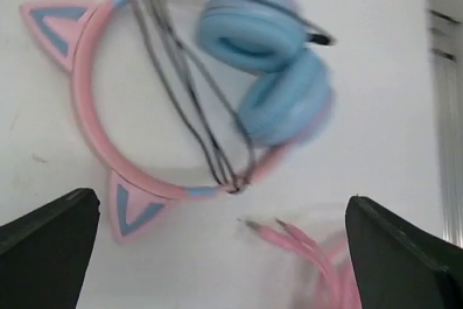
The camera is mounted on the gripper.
The left/right gap between the gripper fingers and the headphones at 267,77 measures three centimetres right.
Along the tool axis, the headphones at 267,77 sits beyond the tool tip by twenty-two centimetres.
